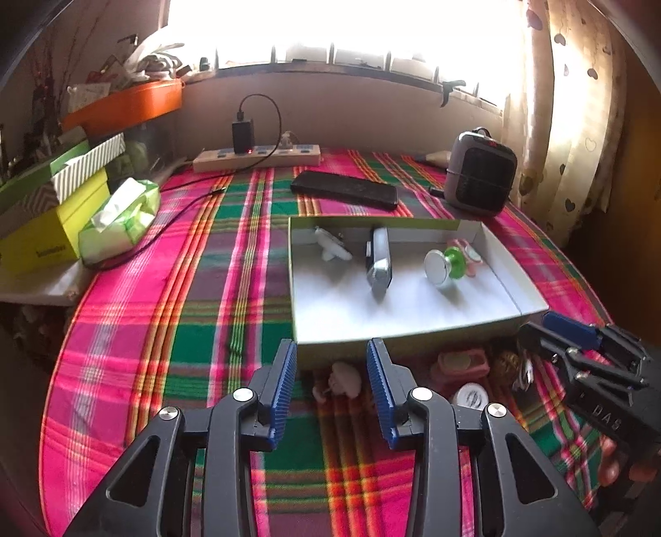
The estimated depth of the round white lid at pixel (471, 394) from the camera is 14.2 centimetres.
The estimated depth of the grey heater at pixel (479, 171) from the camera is 32.0 centimetres.
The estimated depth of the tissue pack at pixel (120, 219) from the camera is 22.1 centimetres.
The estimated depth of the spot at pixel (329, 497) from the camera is 10.9 centimetres.
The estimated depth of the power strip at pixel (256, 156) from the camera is 42.4 centimetres.
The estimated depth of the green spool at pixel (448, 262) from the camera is 22.3 centimetres.
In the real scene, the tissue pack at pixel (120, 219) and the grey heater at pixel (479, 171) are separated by 50.3 centimetres, point to point.
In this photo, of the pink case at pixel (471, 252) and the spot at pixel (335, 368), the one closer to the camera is the spot at pixel (335, 368).
